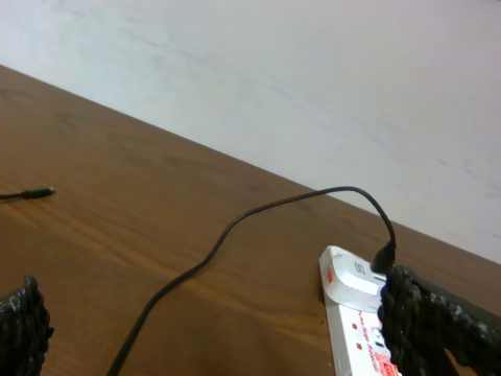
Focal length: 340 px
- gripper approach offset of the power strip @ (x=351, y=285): 18.3 cm
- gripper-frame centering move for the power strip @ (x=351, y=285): right 13.8 cm and down 14.9 cm
